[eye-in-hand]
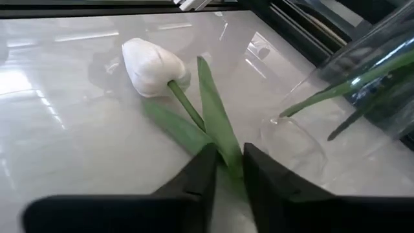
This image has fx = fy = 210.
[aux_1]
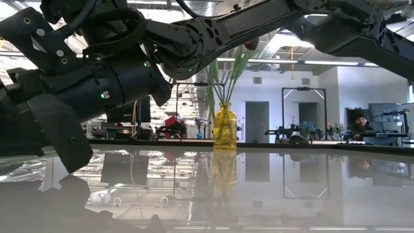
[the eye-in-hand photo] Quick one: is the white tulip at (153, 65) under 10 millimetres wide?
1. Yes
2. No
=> 2.
